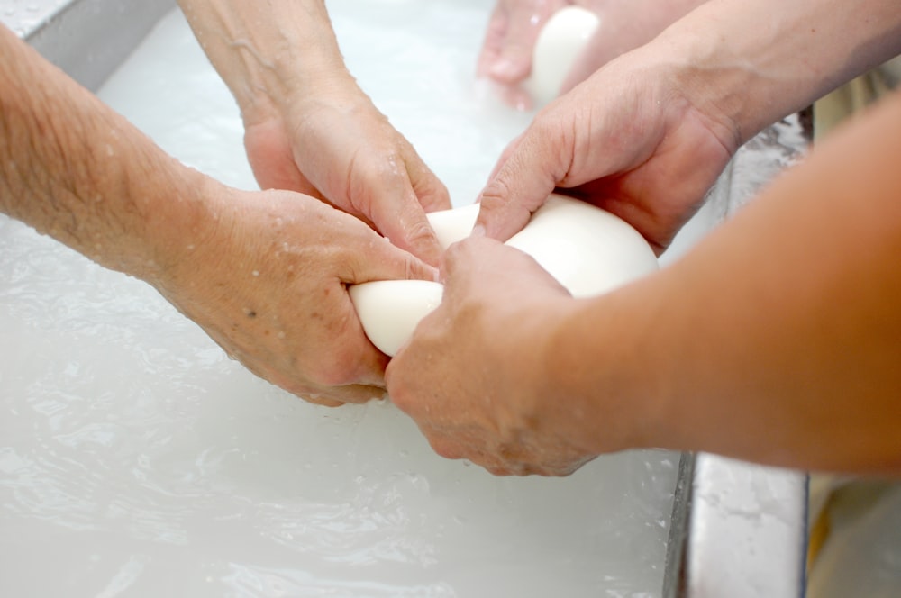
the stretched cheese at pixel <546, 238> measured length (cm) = 17.0
